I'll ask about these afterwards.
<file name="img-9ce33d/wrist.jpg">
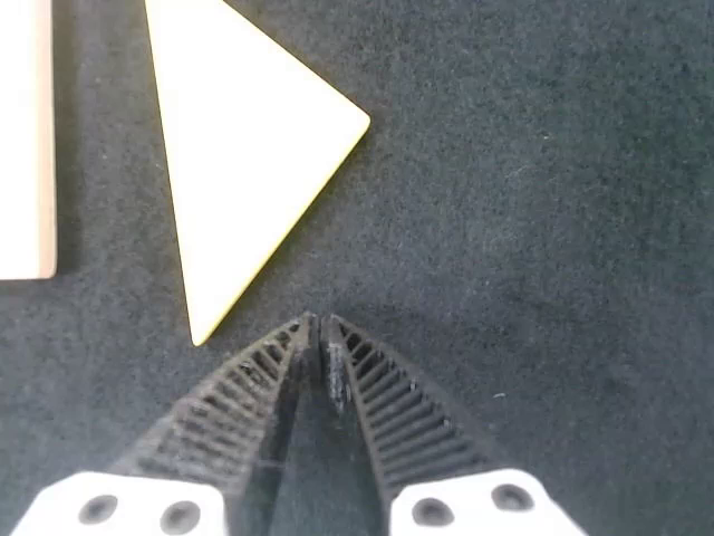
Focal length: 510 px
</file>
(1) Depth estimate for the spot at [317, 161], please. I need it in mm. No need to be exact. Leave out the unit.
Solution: 150
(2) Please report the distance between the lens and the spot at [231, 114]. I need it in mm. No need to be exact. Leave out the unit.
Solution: 149
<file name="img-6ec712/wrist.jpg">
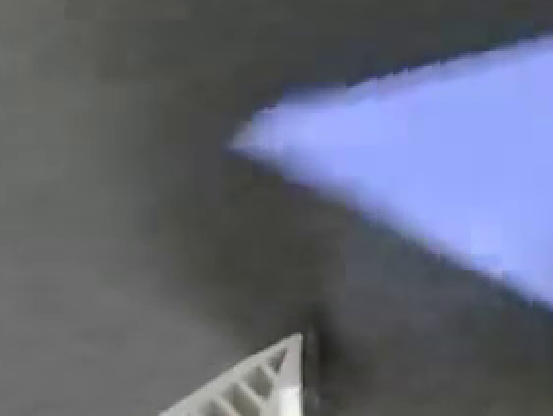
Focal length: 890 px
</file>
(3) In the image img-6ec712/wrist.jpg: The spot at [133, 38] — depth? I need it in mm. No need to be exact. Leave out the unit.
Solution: 94
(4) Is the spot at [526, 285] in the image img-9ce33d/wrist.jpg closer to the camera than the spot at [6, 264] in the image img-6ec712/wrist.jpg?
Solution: Nope
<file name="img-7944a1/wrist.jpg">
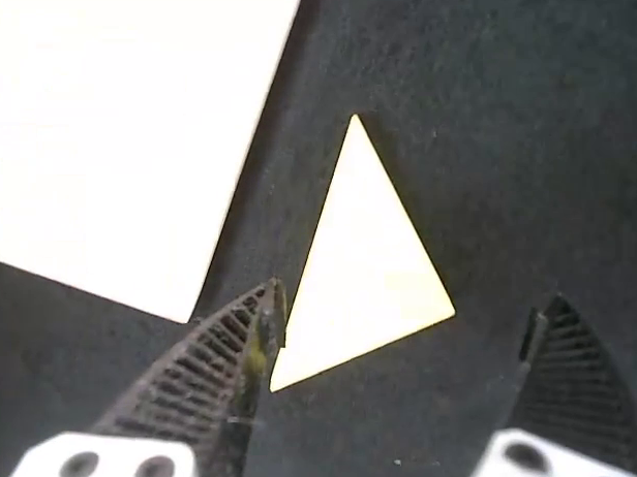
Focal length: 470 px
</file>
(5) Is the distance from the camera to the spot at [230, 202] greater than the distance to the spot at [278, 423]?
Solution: Nope
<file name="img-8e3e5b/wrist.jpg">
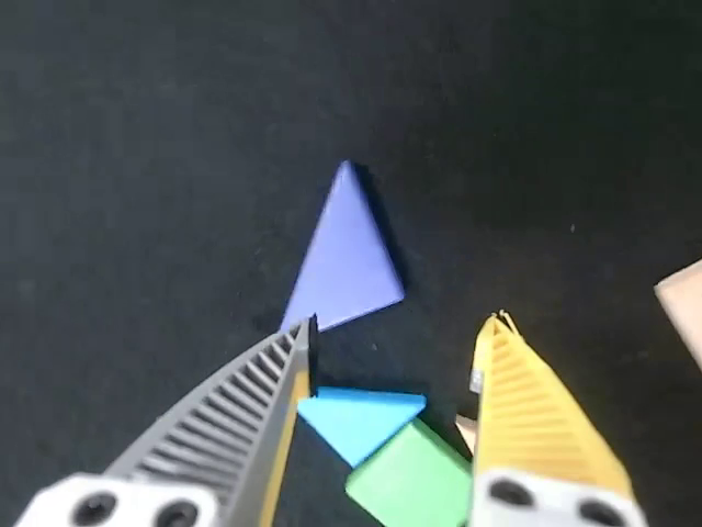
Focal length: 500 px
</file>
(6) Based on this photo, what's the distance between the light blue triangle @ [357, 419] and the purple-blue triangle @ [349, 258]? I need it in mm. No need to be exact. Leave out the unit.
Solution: 52
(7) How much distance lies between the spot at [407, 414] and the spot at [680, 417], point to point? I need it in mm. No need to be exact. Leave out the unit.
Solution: 81
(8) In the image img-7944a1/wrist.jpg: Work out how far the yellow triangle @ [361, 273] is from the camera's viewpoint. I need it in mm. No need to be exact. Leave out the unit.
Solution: 155
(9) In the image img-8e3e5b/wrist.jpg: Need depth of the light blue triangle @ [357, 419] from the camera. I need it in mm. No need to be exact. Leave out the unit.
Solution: 160
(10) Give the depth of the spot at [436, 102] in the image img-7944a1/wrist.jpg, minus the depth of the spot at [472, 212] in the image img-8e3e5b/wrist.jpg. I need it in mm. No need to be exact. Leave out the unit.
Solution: -20
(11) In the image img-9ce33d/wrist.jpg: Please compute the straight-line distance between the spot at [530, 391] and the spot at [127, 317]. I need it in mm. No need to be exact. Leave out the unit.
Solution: 125
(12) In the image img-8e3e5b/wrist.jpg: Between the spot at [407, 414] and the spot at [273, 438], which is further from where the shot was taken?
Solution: spot at [407, 414]
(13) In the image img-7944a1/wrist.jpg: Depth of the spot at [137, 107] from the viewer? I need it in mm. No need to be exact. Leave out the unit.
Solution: 134
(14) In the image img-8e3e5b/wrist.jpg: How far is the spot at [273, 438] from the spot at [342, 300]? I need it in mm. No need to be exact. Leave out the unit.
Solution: 66
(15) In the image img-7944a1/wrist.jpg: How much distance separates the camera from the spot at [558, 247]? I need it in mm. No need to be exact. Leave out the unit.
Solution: 151
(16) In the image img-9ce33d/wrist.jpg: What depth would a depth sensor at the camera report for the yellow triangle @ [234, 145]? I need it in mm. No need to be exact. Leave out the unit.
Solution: 149
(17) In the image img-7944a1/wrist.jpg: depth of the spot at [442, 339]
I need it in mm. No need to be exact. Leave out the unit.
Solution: 166
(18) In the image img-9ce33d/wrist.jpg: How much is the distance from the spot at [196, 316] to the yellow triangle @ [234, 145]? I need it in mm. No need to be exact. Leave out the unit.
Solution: 52
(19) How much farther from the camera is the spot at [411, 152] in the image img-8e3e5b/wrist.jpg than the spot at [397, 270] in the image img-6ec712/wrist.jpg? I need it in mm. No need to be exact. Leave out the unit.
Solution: 51
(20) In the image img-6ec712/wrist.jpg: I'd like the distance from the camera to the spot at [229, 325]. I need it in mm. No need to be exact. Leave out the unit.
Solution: 107
